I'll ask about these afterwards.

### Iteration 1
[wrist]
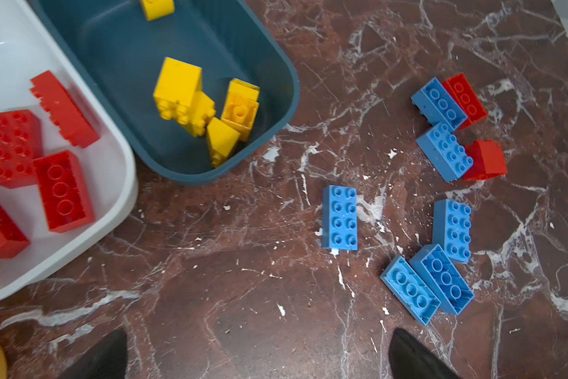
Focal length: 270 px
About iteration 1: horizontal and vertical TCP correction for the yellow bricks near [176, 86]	left by 69 millimeters, up by 60 millimeters

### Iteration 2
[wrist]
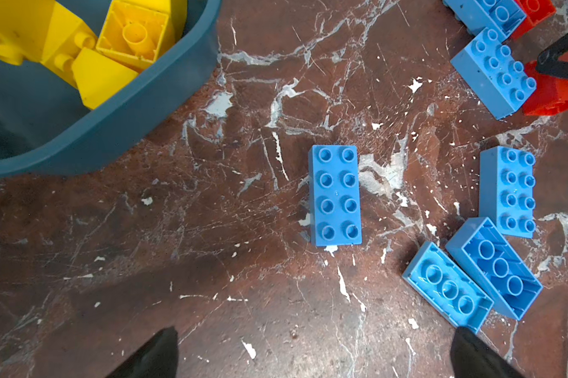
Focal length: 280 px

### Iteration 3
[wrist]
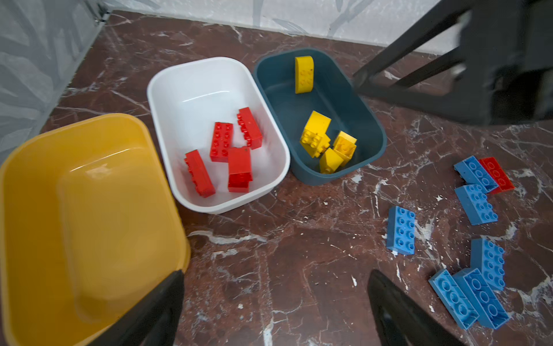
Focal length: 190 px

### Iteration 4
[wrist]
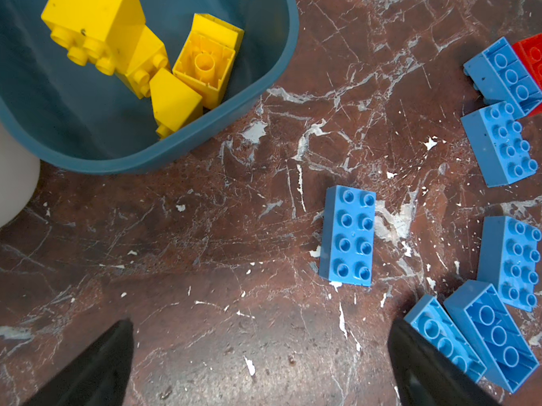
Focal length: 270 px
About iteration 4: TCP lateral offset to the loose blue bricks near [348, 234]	right by 65 millimeters
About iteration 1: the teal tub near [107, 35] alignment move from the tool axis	left by 163 millimeters, up by 99 millimeters
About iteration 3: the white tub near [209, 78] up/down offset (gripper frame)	up by 73 millimeters
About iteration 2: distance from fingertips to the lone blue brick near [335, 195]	105 millimeters
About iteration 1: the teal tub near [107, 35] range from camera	301 millimeters
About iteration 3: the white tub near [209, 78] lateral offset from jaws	left by 116 millimeters
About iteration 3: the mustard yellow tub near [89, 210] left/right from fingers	left by 265 millimeters
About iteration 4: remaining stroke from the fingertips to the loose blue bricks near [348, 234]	94 millimeters
